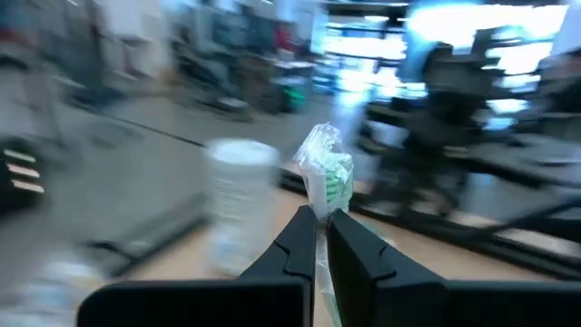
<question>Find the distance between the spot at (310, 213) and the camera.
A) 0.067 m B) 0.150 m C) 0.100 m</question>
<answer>C</answer>
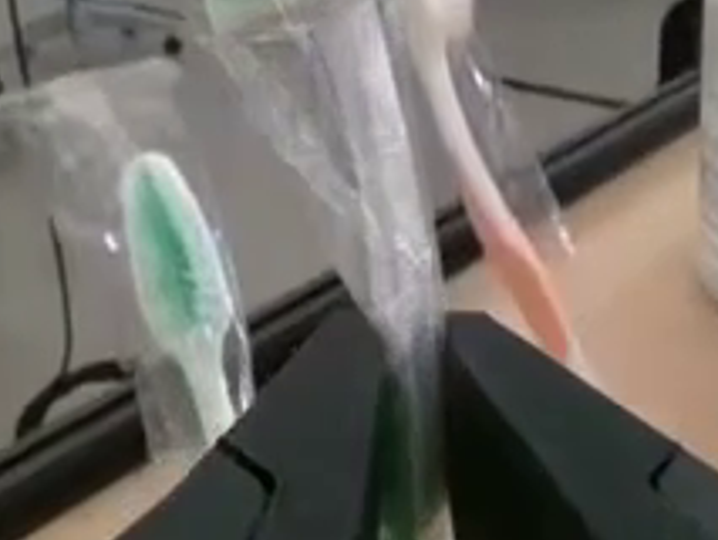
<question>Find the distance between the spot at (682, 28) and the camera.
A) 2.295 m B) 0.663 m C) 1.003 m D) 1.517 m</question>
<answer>B</answer>
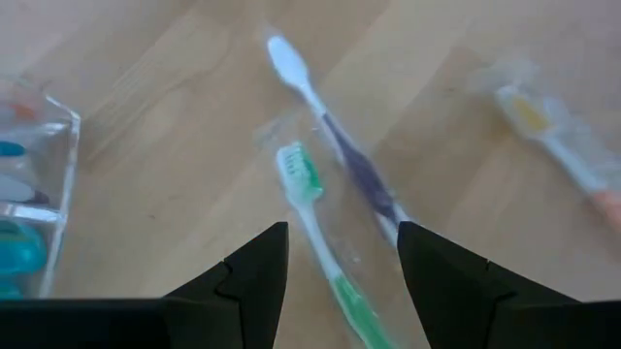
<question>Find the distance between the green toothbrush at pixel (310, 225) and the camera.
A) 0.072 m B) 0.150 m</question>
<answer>B</answer>
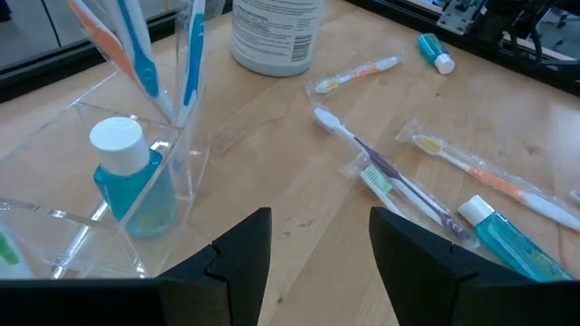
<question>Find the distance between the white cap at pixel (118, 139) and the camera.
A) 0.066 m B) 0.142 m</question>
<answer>B</answer>
